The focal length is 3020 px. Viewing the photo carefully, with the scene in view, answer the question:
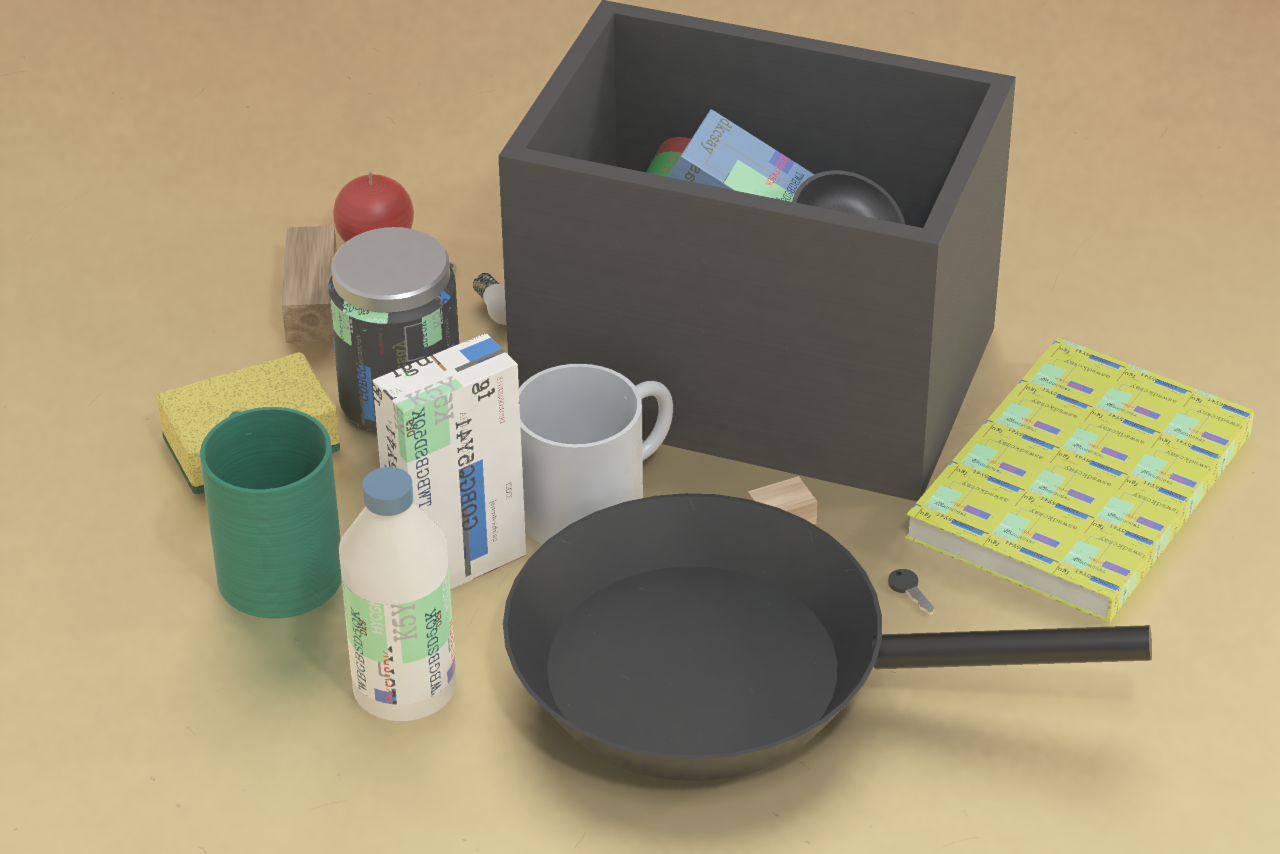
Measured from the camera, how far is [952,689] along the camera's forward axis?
192.5 centimetres

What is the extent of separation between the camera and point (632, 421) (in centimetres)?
198.4

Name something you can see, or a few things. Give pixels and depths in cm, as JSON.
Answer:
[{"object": "jar", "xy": [388, 310], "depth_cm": 204.2}, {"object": "pan", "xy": [726, 634], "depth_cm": 195.9}]

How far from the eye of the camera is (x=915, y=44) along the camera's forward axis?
2.486 m

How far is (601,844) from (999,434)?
44.4 centimetres

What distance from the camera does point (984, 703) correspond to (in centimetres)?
191.5

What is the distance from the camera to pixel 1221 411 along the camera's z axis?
2.096 metres

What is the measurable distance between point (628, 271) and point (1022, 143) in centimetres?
48.8

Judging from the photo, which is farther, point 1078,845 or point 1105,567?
point 1105,567

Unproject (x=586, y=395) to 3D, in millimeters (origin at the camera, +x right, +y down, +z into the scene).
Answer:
(-36, -21, 2043)

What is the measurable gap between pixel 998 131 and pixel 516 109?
513 mm

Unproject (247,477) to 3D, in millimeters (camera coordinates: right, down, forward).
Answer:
(-260, 33, 2000)

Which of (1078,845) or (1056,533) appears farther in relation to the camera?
(1056,533)

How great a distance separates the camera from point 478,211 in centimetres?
231.6

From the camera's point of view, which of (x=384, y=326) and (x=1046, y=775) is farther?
(x=384, y=326)

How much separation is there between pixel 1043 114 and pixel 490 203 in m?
0.451

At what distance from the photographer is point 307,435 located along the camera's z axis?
197.3 cm

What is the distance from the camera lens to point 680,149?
7.003ft
